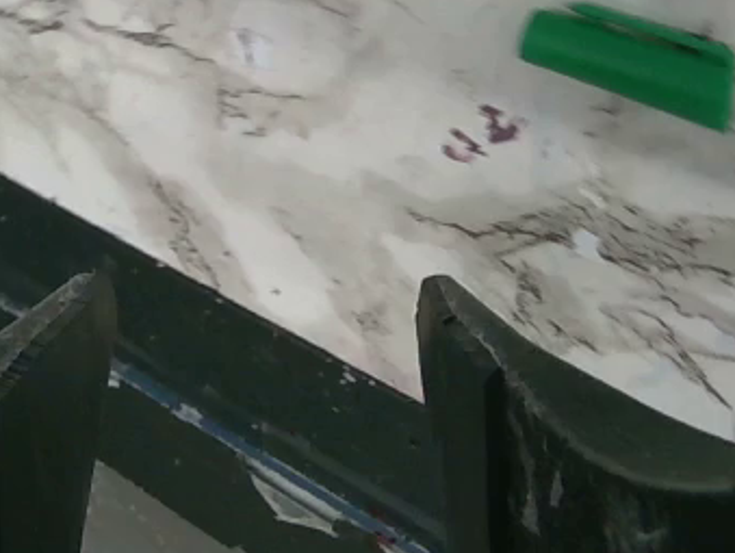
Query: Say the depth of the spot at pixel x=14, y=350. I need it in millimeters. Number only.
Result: 105
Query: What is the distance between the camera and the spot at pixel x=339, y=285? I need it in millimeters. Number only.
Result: 244
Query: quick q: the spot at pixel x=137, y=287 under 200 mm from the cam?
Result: no
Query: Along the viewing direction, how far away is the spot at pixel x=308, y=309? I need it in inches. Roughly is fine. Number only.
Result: 10
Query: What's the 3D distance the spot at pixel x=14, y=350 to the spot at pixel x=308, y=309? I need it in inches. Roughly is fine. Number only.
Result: 6
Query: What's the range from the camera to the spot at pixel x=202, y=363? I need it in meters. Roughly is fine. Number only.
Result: 0.30
